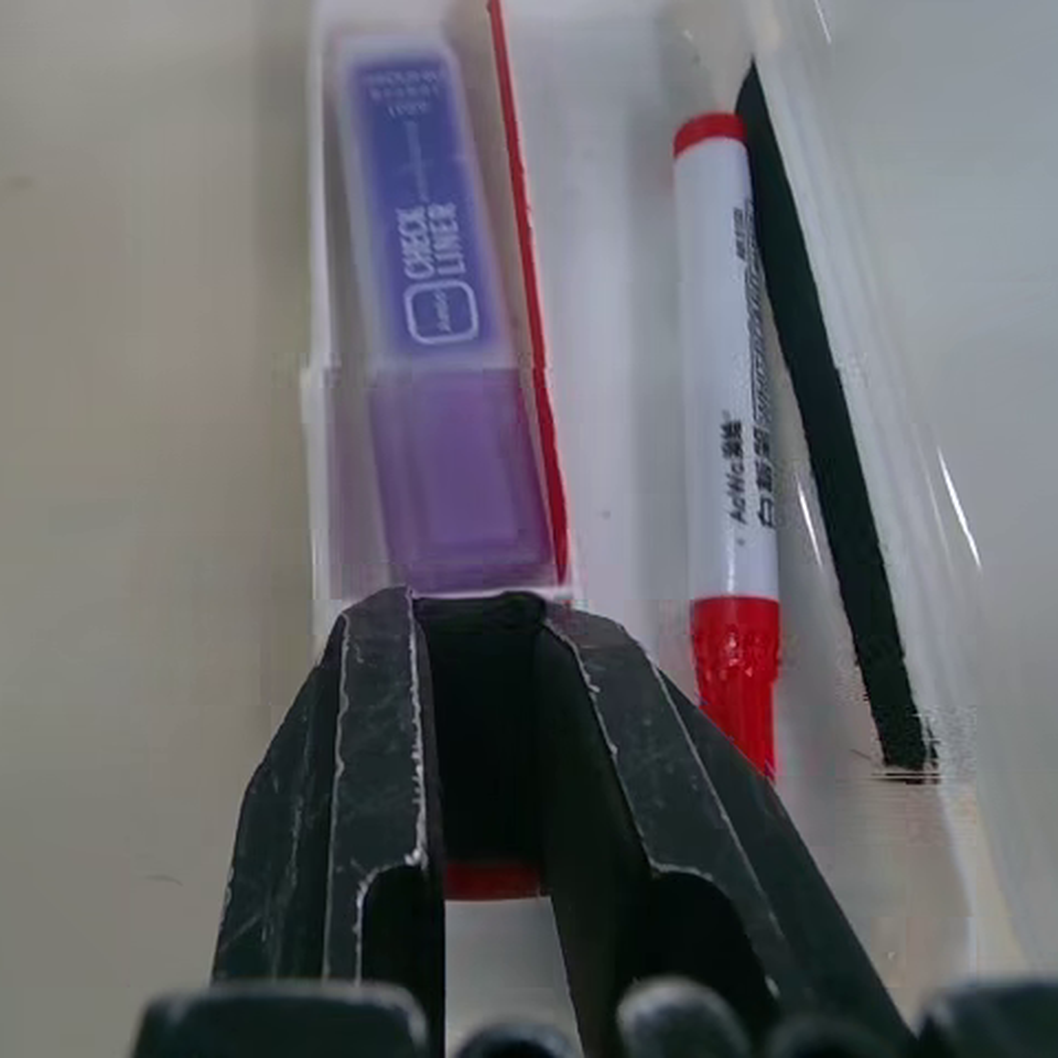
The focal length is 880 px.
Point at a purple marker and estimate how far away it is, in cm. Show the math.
Location: (452, 441)
Edges: (364, 321), (503, 300)
Apparent span = √((503 − 364)² + (321 − 300)²) = 141 px
Actual span ≈ 2.4 cm
Distance from the camera = focal length × actual span ÷ apparent span = 880 × 2.4 ÷ 141 = 15.0 cm
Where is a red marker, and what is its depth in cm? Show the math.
Location: (724, 329)
Edges: (687, 447), (770, 444)
Apparent span = √((770 − 687)² + (447 − 444)²) = 83 px
Actual span ≈ 1.3 cm
Distance from the camera = focal length × actual span ÷ apparent span = 880 × 1.3 ÷ 83 = 13.8 cm
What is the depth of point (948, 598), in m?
0.13
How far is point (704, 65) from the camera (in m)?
0.17
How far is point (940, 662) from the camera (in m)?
0.13
